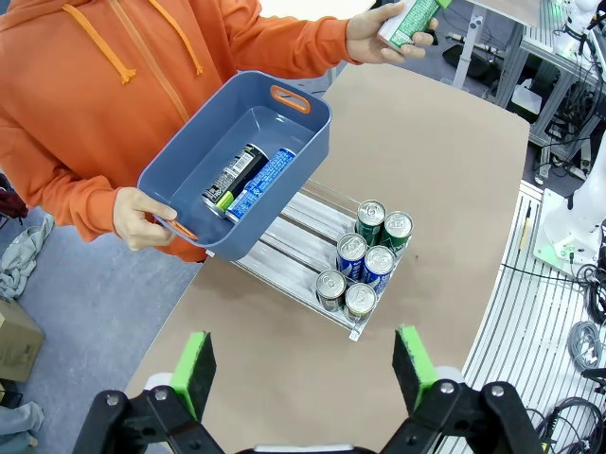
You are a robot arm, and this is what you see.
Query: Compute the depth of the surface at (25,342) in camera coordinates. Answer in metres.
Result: 1.416 m
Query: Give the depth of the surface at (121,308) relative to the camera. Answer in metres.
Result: 1.641 m
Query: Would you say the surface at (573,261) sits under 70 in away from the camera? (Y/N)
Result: Y
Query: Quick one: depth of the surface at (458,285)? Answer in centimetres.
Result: 66.8 cm
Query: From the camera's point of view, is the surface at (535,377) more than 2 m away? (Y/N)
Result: N
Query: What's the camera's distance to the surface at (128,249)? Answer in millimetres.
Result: 1795 mm
